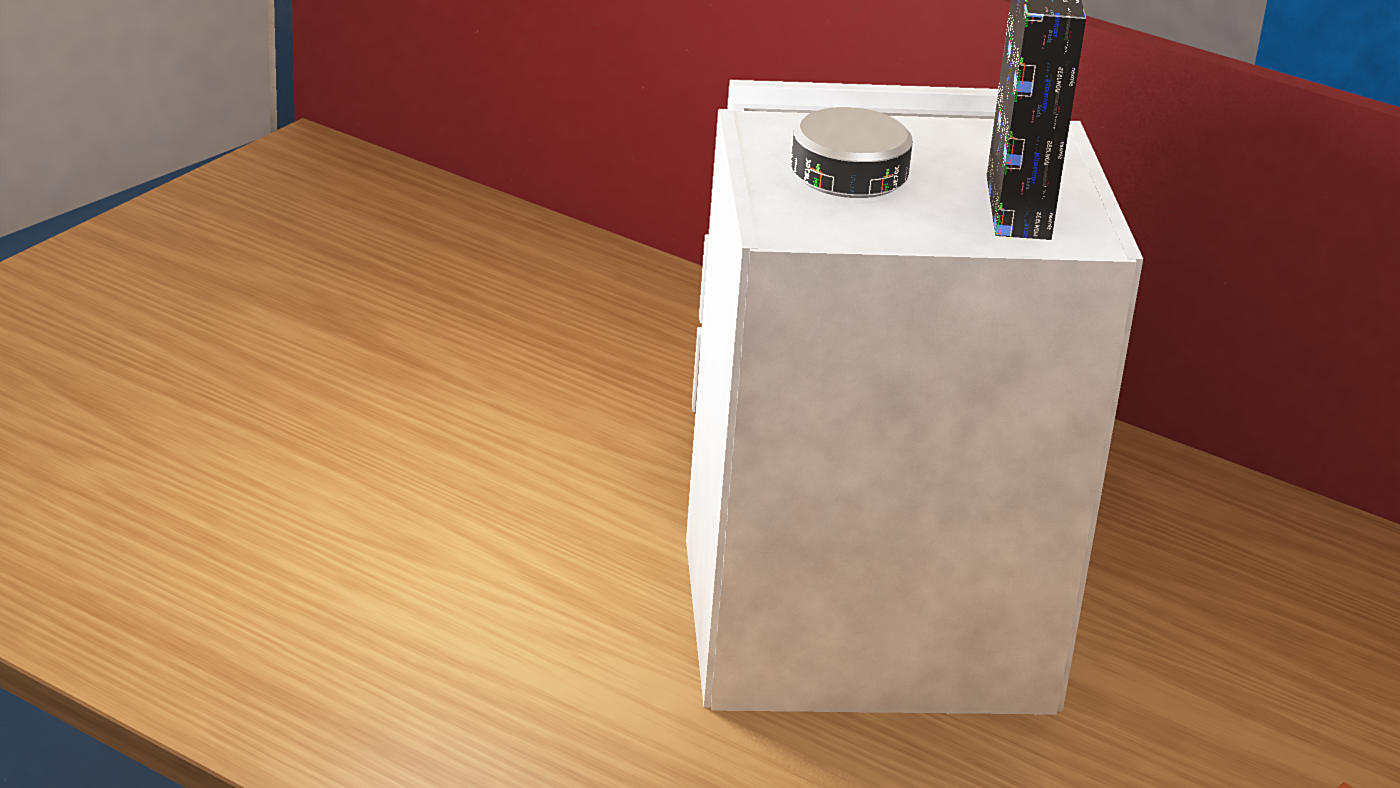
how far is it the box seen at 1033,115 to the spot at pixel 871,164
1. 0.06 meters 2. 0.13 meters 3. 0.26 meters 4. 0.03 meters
2
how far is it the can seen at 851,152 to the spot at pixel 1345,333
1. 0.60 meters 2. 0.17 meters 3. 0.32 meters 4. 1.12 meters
1
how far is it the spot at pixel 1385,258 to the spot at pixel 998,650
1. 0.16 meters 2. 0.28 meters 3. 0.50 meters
3
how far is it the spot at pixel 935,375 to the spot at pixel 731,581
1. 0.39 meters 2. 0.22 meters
2
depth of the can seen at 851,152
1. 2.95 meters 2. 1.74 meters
2
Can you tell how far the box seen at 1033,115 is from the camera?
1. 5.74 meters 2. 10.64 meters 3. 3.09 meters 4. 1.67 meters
4
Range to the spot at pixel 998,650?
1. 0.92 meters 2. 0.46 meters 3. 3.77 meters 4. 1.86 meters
4
